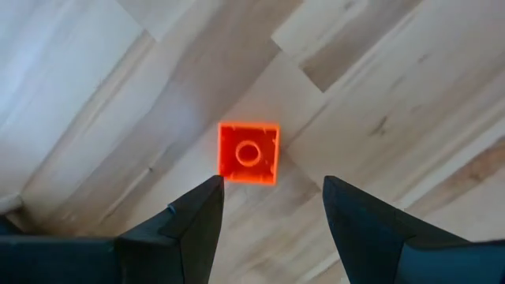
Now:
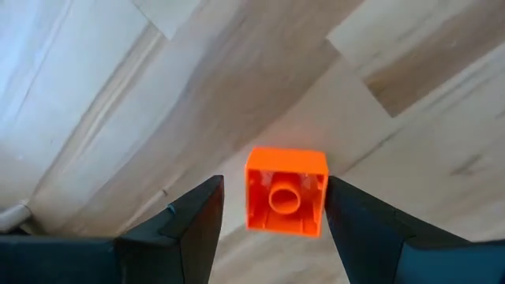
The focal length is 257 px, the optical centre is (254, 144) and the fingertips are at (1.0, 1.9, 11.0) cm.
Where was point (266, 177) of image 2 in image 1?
[234, 134]
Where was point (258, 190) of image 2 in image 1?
[228, 145]
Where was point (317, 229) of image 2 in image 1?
[273, 178]
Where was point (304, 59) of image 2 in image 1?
[256, 53]
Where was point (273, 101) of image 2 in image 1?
[234, 85]
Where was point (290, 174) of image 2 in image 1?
[252, 131]
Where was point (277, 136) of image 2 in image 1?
[239, 113]
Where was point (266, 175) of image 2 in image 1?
[234, 132]
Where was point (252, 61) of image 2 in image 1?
[218, 57]
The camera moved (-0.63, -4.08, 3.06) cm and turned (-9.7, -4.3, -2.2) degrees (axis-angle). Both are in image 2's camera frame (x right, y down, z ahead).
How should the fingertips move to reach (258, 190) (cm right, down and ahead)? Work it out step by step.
In image 1: (228, 145)
Lens distortion: small
Corrected for the turn = (228, 145) rotated by (9.7, 4.3, 2.2) degrees = (248, 101)
Parallax in y = 101 − 190 = -89 px
Pixels from centre = 101 − 144 = -43 px
Depth = (focal length × move down − pixels from centre × move ahead) ÷ parallax = (257 × (-4.08) − (-43) × 3.06) ÷ (-89) = (-1048.56 − (-131.58)) ÷ (-89) = -916.98 ÷ (-89) = 10.3 cm
Right of the camera = (x − centre x) × depth ÷ focal length = (258 − 254) × 10.3 ÷ 257 = 0.2 cm
Down from the camera = (y − centre y) × depth ÷ focal length = (190 − 144) × 10.3 ÷ 257 = 1.8 cm
Offset = (right, down, depth) − fingertips = (0.2, 1.8, 10.3) − (1.0, 1.9, 11.0) = (-0.8, -0.1, -0.7) cm
Between the fingers? yes
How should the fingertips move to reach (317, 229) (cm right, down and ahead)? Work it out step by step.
In image 1: (273, 178)
Lens distortion: small
Corrected for the turn = (273, 178) rotated by (9.7, 4.3, 2.2) degrees = (292, 135)
Parallax in y = 135 − 229 = -94 px
Pixels from centre = 135 − 144 = -9 px
Depth = (focal length × move down − pixels from centre × move ahead) ÷ parallax = (257 × (-4.08) − (-9) × 3.06) ÷ (-94) = (-1048.56 − (-27.54)) ÷ (-94) = -1021.02 ÷ (-94) = 10.9 cm
Right of the camera = (x − centre x) × depth ÷ focal length = (317 − 254) × 10.9 ÷ 257 = 2.7 cm
Down from the camera = (y − centre y) × depth ÷ focal length = (229 − 144) × 10.9 ÷ 257 = 3.6 cm
Offset = (right, down, depth) − fingertips = (2.7, 3.6, 10.9) − (1.0, 1.9, 11.0) = (1.7, 1.7, -0.1) cm
Between the fingers? maybe
